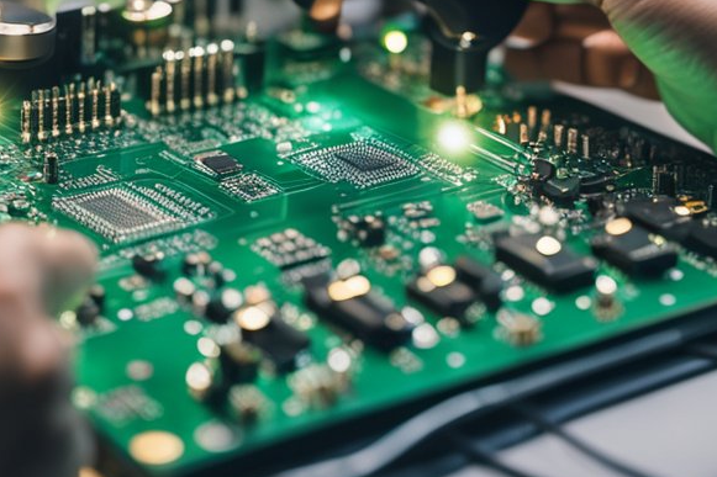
Question: In this picture, how far from the camera is the integrated circuit chip at <117, 213>? Tell me briefly.
Answer: Its depth is about 72.5 centimeters.

Question: Figure out the length of the integrated circuit chip at <117, 213>. Tell me briefly.
Answer: Probably 4.2 centimeters.

